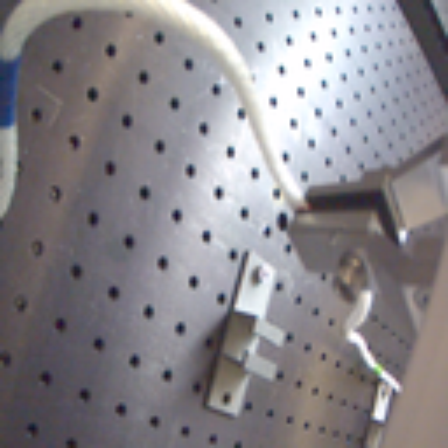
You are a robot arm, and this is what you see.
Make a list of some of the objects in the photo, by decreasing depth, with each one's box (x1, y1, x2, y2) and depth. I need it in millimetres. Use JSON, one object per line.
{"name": "silver metal bracket", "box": [364, 382, 392, 448], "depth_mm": 387}
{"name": "silver metal bracket", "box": [206, 252, 284, 416], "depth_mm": 264}

